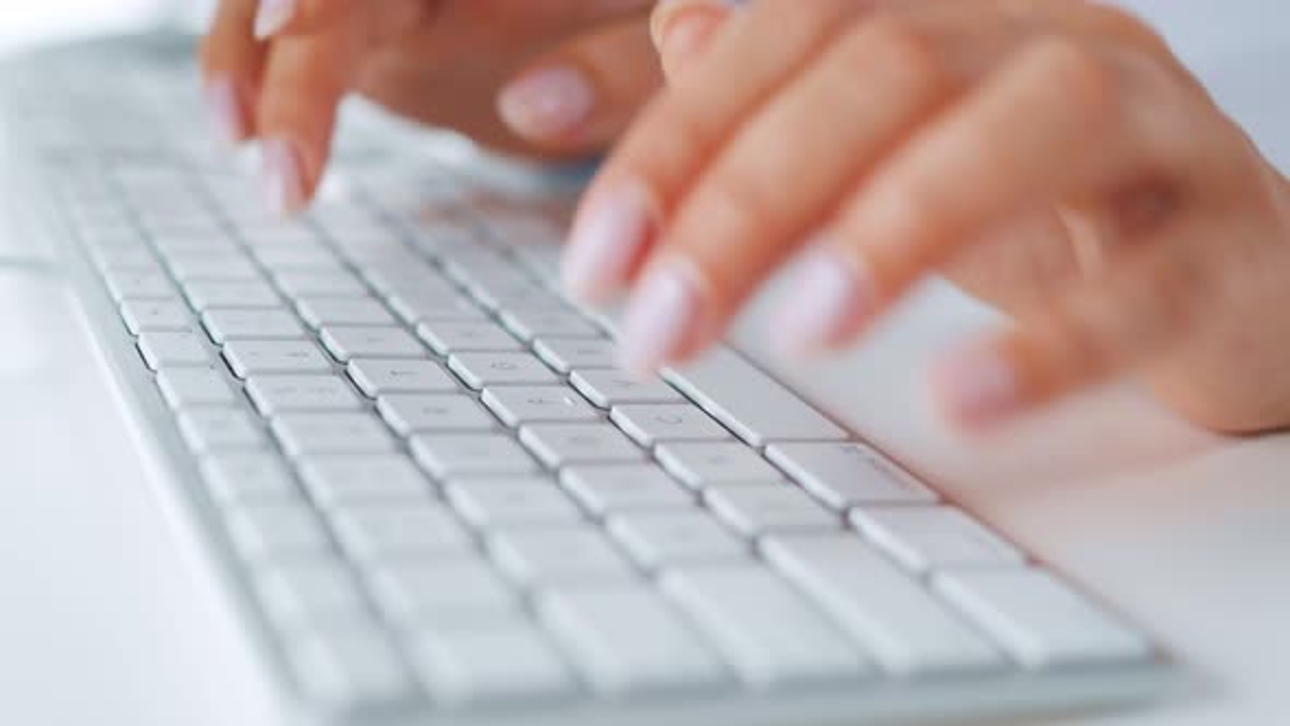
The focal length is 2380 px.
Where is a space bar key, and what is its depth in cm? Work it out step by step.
Position in the image: (751, 401)
Opposite edges: (670, 370), (845, 438)
Apparent size = √((845 - 670)² + (438 - 370)²) = 188 px
True size ≈ 3.3 cm
Depth = focal length × true size / apparent size = 2380 × 3.3 / 188 = 41.8 cm
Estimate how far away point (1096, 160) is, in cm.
36.6
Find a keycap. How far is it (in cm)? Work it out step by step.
Position in the image: (880, 604)
Opposite edges: (772, 536), (991, 668)
Apparent size = √((991 - 772)² + (668 - 536)²) = 256 px
True size ≈ 3.5 cm
Depth = focal length × true size / apparent size = 2380 × 3.5 / 256 = 32.5 cm
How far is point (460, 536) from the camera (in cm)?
33.9
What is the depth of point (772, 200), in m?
0.359
